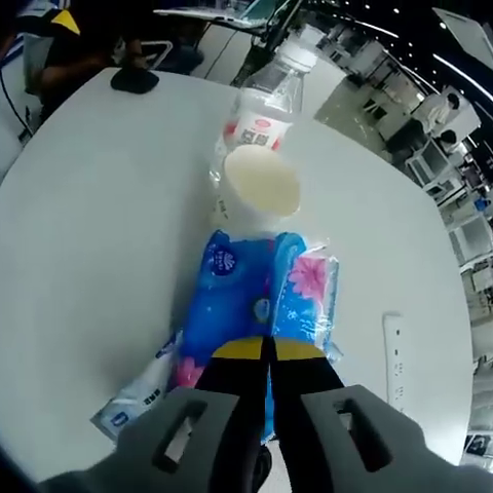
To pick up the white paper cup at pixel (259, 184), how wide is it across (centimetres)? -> 6.5 centimetres
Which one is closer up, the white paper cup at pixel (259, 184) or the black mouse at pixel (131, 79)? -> the white paper cup
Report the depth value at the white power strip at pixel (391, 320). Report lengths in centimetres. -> 28.6 centimetres
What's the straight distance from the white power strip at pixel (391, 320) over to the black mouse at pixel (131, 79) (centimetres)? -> 59.4 centimetres
